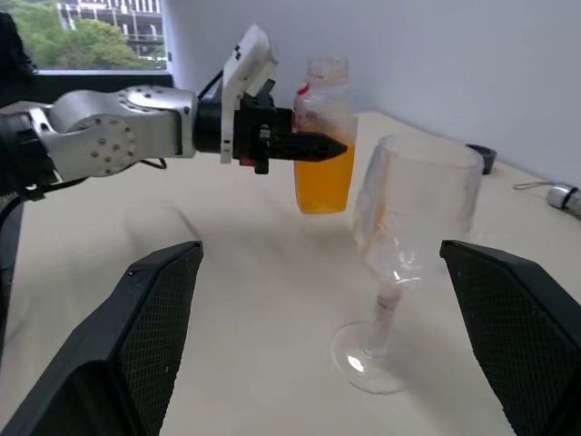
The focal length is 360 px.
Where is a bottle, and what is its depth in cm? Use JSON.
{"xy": [321, 102], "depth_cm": 34.0}
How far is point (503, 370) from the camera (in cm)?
7.6
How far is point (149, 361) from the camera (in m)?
0.067
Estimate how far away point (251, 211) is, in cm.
47.1
